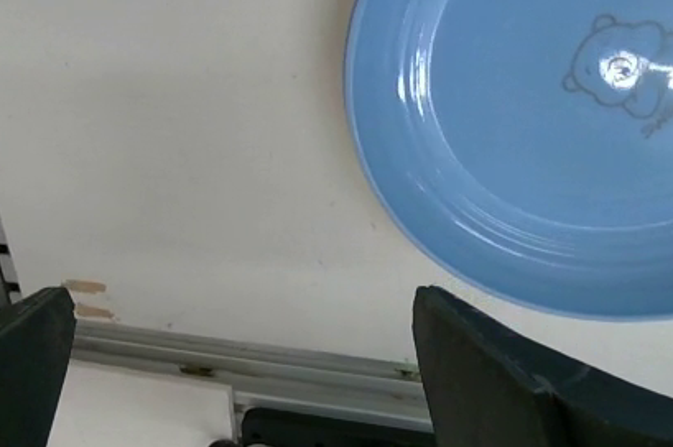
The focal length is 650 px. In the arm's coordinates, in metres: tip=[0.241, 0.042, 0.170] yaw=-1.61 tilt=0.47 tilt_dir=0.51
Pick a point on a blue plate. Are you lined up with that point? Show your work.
Blue plate: at (588, 73)
Going straight down, the gripper lands at: (342, 99)
Error right in the picture ~ 0.095 m
Error up in the picture ~ 0.020 m
Picture right, in the arm's axes = (cos(yaw), sin(yaw)) = (cos(-1.61), sin(-1.61)) = (-0.039, -0.999)
Picture up, in the arm's axes = (-sin(yaw), cos(yaw)) = (0.999, -0.039)
Move = error right * picture right + error up * picture up = 0.095 * (-0.039, -0.999) + 0.020 * (0.999, -0.039) = (0.016, -0.096) m
New position = tip + move = (0.241, 0.042) + (0.016, -0.096) = (0.257, -0.054) m
Length of the move = sqrt(0.016**2 + (-0.096)**2) = 0.097 m
Lined up (within 0.02 m)? 0.097 >= 0.02, so no
